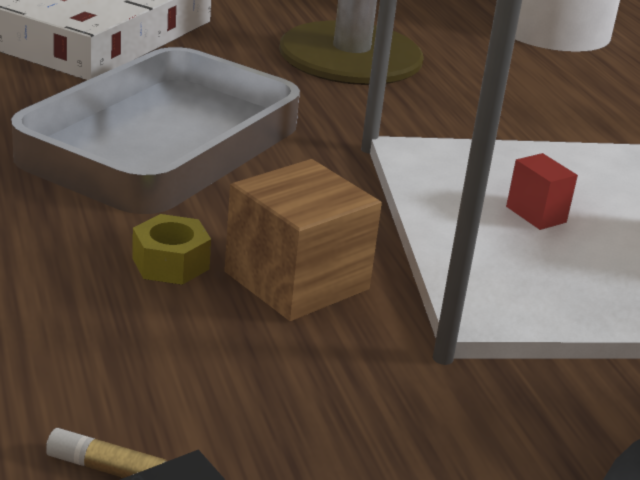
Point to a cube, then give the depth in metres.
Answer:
(301, 237), 0.501 metres

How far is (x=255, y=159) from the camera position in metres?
0.656

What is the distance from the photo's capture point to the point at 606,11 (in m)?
0.845

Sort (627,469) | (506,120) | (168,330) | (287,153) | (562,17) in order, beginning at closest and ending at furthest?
1. (627,469)
2. (168,330)
3. (287,153)
4. (506,120)
5. (562,17)

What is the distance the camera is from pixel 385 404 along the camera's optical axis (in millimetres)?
480

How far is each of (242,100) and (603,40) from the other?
0.981 ft

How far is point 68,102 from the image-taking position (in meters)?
0.654

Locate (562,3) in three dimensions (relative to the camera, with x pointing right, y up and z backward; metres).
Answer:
(0.171, 0.167, -0.831)

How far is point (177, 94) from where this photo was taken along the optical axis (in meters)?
0.713

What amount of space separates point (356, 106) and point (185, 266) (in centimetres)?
23.2

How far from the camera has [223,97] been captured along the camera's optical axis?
71.5cm

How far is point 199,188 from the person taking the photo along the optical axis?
2.024 ft

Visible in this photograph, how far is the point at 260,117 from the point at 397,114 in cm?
11.1

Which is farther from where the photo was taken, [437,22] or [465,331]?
[437,22]

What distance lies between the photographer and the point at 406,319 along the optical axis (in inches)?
21.03

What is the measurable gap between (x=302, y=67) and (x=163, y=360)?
32.4 centimetres

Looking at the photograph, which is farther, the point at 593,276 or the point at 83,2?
the point at 83,2

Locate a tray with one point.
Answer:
[154,128]

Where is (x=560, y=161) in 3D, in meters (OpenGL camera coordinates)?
(0.137, 0.045, -0.671)
